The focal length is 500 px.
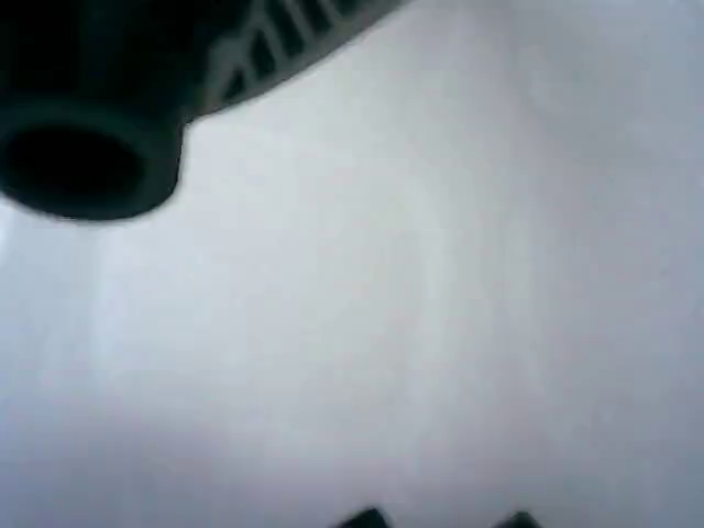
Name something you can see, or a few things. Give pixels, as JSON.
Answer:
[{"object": "sleeve", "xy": [83, 165]}]

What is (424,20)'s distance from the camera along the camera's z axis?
0.336 feet

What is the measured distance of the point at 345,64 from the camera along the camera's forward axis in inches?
3.69
